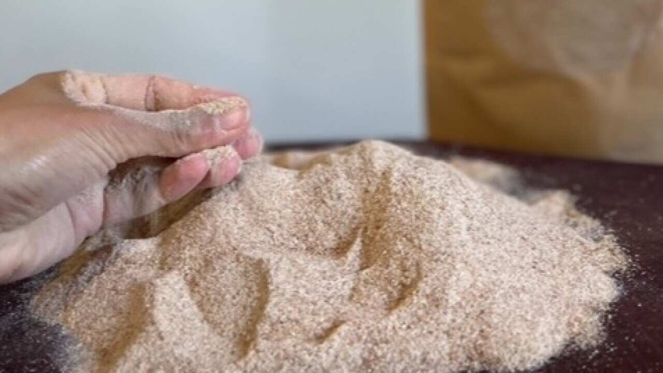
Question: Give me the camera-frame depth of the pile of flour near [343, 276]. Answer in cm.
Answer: ~51.8 cm

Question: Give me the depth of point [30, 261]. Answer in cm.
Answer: ~54.6 cm

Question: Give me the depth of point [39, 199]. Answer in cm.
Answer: ~52.4 cm

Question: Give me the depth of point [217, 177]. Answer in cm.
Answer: ~55.4 cm

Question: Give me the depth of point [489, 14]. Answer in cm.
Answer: ~76.1 cm

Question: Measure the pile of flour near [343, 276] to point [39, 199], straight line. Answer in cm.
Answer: ~12.3 cm

